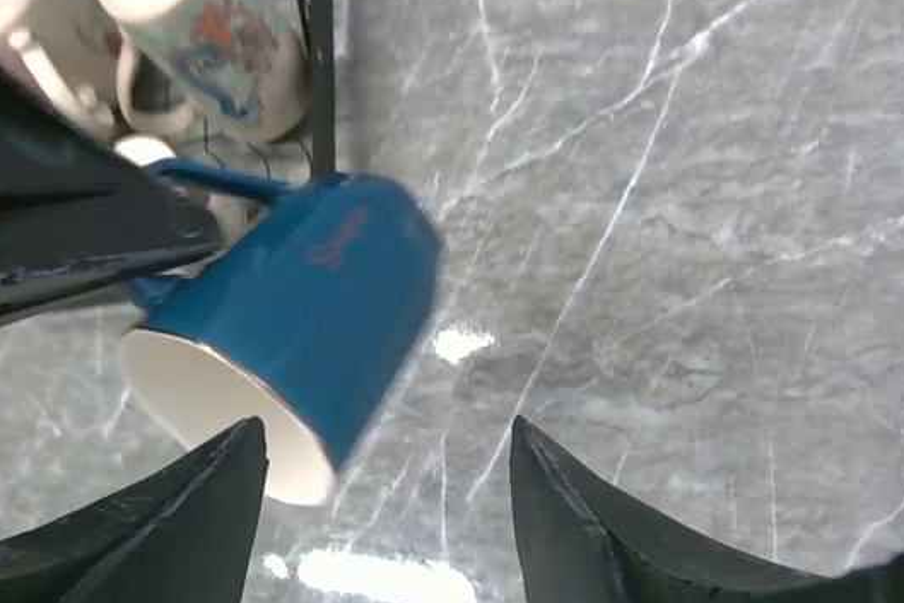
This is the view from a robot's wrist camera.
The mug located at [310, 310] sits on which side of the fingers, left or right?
left
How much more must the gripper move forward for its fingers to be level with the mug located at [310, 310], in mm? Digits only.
62
